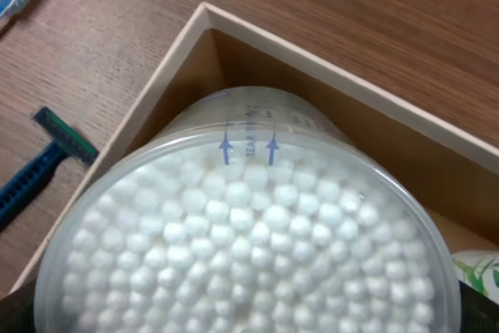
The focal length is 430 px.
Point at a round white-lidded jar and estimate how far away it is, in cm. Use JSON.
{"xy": [246, 255], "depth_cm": 7.4}
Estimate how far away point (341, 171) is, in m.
0.073
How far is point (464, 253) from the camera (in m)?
0.193
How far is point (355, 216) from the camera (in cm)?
7.4
